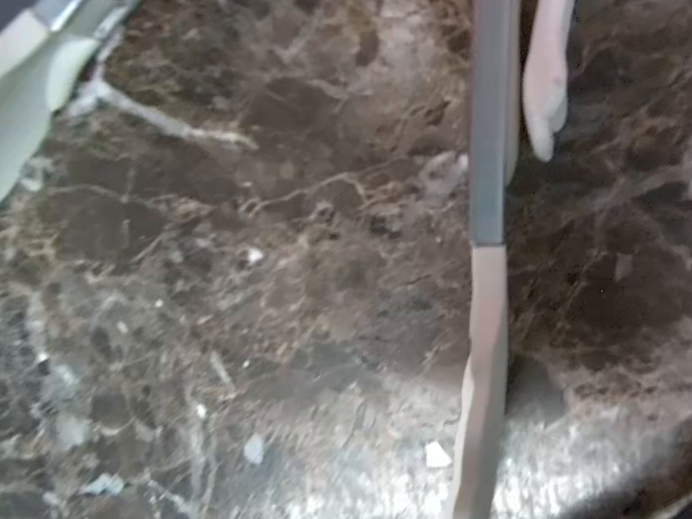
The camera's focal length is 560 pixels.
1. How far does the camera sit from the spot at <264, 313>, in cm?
16.0 centimeters
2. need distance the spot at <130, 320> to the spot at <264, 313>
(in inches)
1.6 inches
